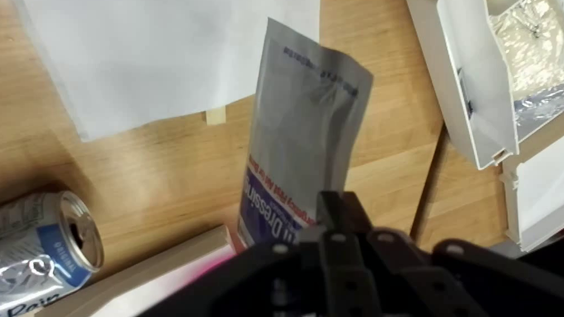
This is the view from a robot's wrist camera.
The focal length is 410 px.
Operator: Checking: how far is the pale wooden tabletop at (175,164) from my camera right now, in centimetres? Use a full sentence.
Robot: The pale wooden tabletop at (175,164) appears at a camera distance of 29.5 cm.
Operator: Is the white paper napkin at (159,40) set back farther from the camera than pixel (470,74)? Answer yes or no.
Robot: No
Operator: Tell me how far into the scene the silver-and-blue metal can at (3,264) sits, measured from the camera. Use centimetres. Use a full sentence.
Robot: Looking through the camera, the silver-and-blue metal can at (3,264) is about 21.7 cm away.
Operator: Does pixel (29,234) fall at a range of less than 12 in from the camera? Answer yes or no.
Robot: Yes
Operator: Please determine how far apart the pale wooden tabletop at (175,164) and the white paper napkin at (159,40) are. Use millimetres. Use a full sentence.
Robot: A string stretched from the pale wooden tabletop at (175,164) to the white paper napkin at (159,40) would measure 93 mm.
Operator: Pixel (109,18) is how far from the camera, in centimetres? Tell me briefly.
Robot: Along the camera's viewing axis, pixel (109,18) is 21.9 cm out.
